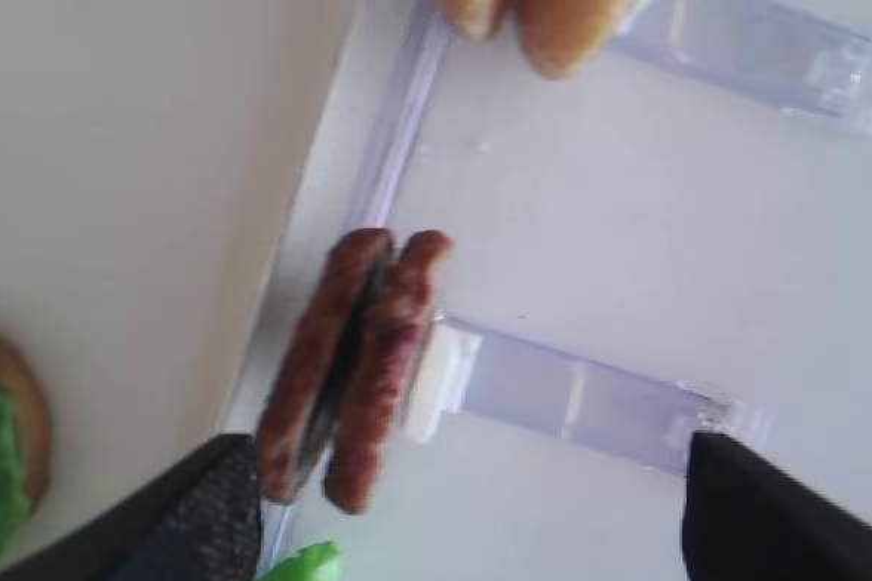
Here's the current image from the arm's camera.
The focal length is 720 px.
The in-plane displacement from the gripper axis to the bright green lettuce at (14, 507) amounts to 6.5 in to the left and 3.5 in down.
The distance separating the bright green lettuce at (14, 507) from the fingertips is 8.8 in.
